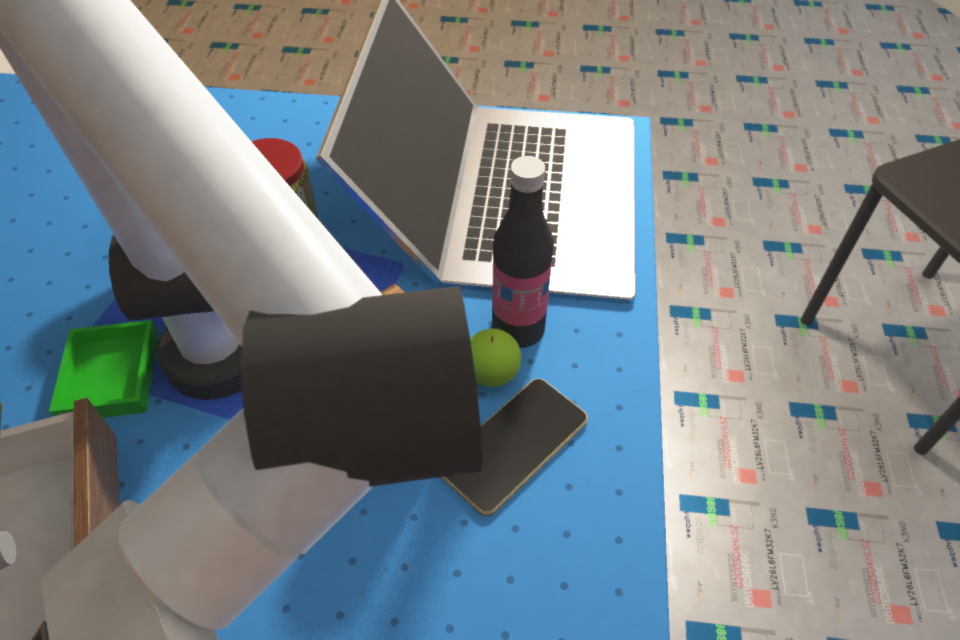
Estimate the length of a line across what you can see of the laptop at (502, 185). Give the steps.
Physical size ~ 38.4 cm
Opposite edges: (339, 102), (635, 253)
Size in the image = sqrt((635 - 339)**2 + (253 - 102)**2) = 332 px
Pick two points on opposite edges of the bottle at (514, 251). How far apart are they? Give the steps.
Physical size ~ 5.7 cm
Opposite edges: (493, 251), (552, 252)
Size in the image = sqrt((552 - 493)**2 + (252 - 251)**2) = 59 px
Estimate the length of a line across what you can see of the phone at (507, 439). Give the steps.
Physical size ~ 7.3 cm
Opposite edges: (487, 419), (538, 470)
Size in the image = sqrt((538 - 487)**2 + (470 - 419)**2) = 72 px
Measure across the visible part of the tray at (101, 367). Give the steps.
Physical size ~ 9.6 cm
Opposite edges: (60, 367), (152, 369)
Size in the image = sqrt((152 - 60)**2 + (369 - 367)**2) = 92 px
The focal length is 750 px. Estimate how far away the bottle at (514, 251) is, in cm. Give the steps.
Depth = focal length * physical size / size in the image = 750 * 5.7 / 59 = 72.5 cm
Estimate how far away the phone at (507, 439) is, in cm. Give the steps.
Depth = focal length * physical size / size in the image = 750 * 7.3 / 72 = 76.0 cm
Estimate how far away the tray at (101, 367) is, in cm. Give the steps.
Depth = focal length * physical size / size in the image = 750 * 9.6 / 92 = 78.3 cm
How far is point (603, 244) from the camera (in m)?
0.912
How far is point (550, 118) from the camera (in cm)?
106.7
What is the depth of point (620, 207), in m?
0.952
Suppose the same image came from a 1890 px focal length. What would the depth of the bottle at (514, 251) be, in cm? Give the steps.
Depth = focal length * physical size / size in the image = 1890 * 5.7 / 59 = 182.6 cm
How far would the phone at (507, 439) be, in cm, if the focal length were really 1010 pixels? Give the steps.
Depth = focal length * physical size / size in the image = 1010 * 7.3 / 72 = 102.4 cm
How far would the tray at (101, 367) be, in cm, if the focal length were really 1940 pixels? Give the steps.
Depth = focal length * physical size / size in the image = 1940 * 9.6 / 92 = 202.4 cm
